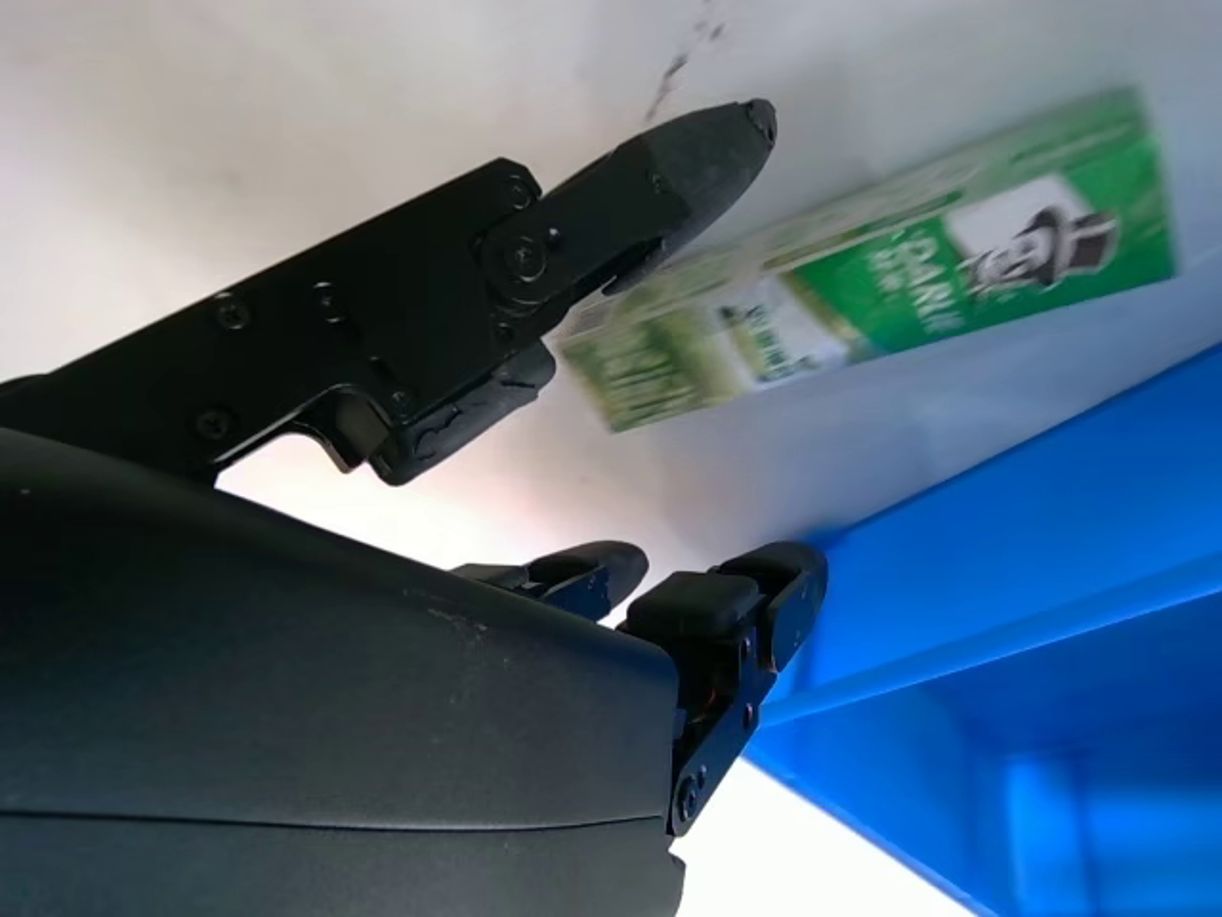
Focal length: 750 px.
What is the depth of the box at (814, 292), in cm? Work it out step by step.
Actual size ≈ 13.6 cm
Edges: (578, 372), (1159, 178)
Size in the image = √((1159 − 578)² + (372 − 178)²) = 613 px
Distance from the camera = focal length × actual size / size in the image = 750 × 13.6 / 613 = 16.6 cm
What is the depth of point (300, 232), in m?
0.226
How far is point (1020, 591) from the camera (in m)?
0.170
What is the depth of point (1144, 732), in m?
0.260
